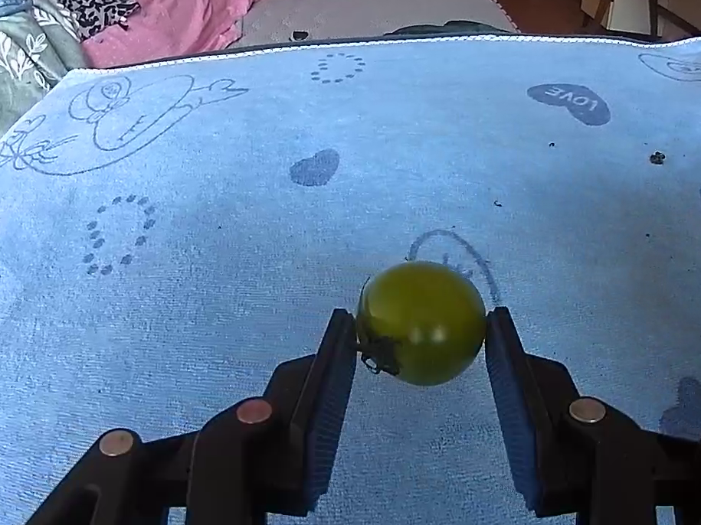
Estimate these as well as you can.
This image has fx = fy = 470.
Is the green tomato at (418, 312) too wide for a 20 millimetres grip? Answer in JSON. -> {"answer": true}
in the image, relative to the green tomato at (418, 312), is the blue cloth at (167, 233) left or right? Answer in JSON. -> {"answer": "left"}
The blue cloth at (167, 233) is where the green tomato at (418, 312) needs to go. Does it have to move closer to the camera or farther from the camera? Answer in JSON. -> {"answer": "farther"}
